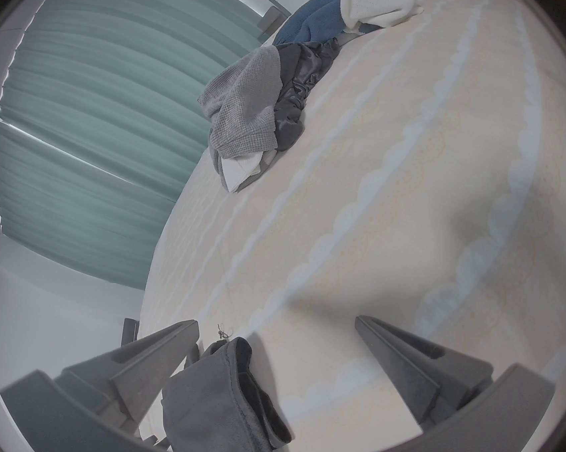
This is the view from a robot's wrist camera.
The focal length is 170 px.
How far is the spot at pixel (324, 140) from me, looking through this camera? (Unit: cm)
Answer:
~16.6 cm
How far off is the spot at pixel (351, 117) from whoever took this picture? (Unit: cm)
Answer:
~15.0 cm
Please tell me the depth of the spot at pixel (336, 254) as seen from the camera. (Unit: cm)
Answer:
~11.3 cm
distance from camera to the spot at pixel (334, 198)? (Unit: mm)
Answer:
~131 mm
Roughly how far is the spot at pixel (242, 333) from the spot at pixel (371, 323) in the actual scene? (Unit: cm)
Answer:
~12.3 cm
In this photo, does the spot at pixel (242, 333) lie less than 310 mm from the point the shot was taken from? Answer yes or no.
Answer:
yes
